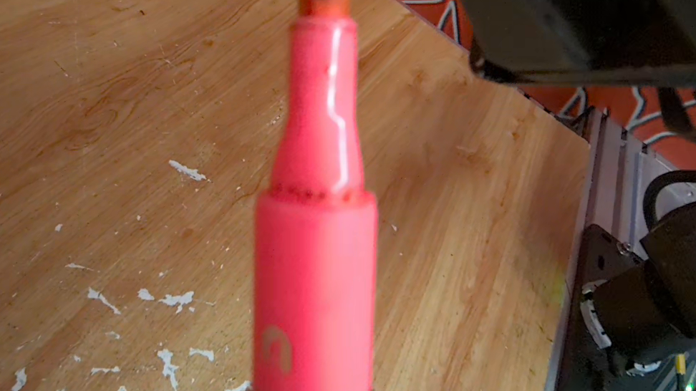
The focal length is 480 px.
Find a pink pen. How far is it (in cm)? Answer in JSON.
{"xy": [315, 322], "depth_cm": 5.4}
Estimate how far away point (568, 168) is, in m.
0.521
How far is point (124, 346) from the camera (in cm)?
26.9
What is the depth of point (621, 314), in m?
0.364
